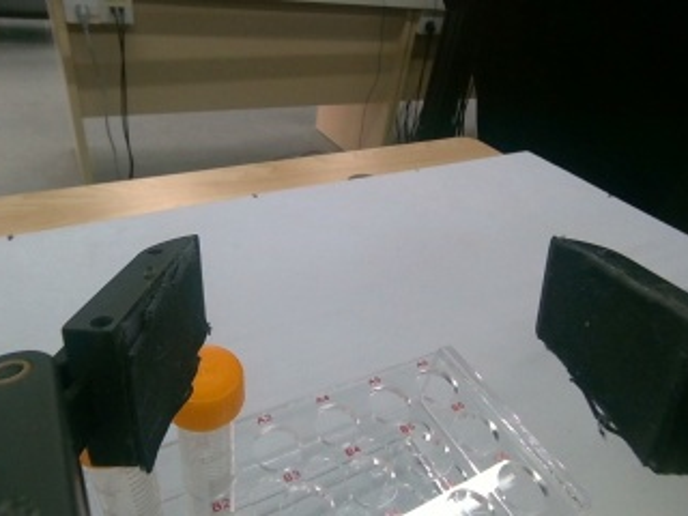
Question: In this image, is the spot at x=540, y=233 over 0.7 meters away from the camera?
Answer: nope

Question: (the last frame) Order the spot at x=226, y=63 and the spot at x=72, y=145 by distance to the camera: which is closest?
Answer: the spot at x=226, y=63

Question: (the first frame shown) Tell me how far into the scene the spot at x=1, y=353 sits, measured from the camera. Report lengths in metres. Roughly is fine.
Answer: 0.26 meters

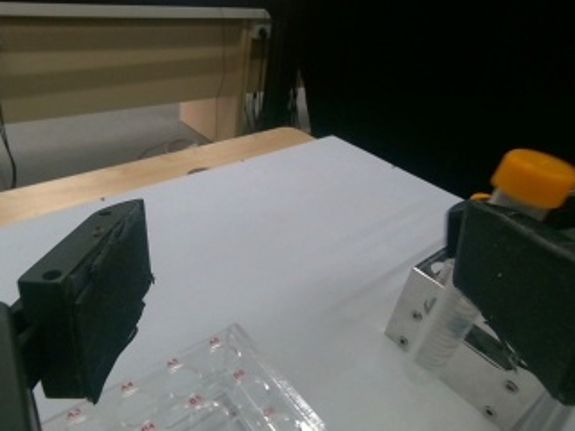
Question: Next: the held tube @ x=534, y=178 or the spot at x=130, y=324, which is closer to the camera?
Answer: the spot at x=130, y=324

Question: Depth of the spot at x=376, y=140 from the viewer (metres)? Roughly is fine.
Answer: 1.37 meters

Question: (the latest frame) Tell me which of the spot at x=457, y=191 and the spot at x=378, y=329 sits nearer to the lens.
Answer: the spot at x=378, y=329

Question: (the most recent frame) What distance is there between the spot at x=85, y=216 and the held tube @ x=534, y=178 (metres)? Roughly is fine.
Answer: 0.39 meters

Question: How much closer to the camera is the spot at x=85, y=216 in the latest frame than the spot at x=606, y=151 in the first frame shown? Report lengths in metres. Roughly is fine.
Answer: 0.77 meters

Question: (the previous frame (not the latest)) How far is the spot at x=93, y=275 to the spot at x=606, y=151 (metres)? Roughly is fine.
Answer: 1.21 meters

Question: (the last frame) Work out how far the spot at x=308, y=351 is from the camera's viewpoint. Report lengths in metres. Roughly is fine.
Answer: 0.30 meters

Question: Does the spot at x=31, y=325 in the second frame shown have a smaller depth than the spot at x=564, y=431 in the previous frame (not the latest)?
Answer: yep

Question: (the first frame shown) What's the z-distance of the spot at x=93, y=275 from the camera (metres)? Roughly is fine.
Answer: 0.32 meters

